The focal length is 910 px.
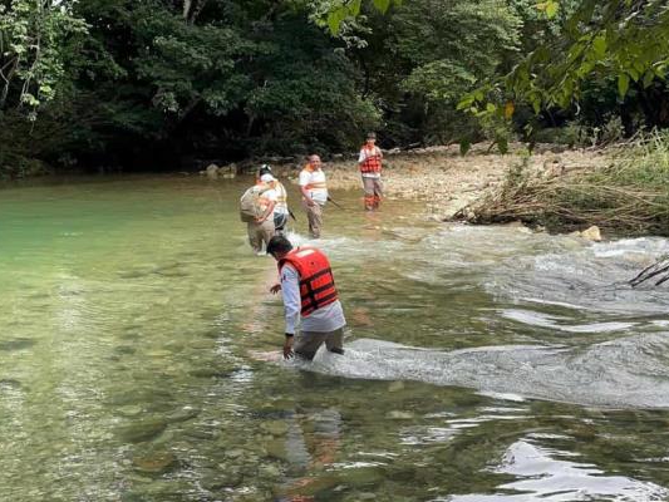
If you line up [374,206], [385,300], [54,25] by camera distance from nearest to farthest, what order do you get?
[385,300]
[374,206]
[54,25]

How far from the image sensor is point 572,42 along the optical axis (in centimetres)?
509

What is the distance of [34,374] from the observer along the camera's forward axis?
8.25 meters

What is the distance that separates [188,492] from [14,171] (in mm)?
28361

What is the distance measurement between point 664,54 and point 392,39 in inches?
1071

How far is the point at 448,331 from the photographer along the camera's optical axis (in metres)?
9.76

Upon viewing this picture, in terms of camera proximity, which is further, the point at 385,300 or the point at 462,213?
the point at 462,213

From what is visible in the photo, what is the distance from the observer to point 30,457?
6204 millimetres

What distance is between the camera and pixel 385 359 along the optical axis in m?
8.62

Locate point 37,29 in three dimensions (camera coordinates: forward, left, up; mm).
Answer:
(25694, 8316, 6198)

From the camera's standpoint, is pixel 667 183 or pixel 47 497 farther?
pixel 667 183

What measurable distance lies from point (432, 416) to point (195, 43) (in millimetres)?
24459

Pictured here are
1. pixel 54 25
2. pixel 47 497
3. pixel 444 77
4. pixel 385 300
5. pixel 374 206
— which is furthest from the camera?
pixel 444 77

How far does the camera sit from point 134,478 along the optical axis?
19.0 ft

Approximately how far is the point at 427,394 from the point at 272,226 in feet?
24.8

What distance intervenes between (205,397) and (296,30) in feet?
84.1

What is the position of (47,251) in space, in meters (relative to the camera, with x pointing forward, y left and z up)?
(15.80, 4.94, -0.01)

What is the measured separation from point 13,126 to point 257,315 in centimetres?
2419

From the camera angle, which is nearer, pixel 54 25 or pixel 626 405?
pixel 626 405

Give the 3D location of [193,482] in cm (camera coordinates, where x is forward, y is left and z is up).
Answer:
(571, 88, -145)

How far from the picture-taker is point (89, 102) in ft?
106

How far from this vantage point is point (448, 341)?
9.32m

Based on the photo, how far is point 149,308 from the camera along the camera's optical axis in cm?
1107
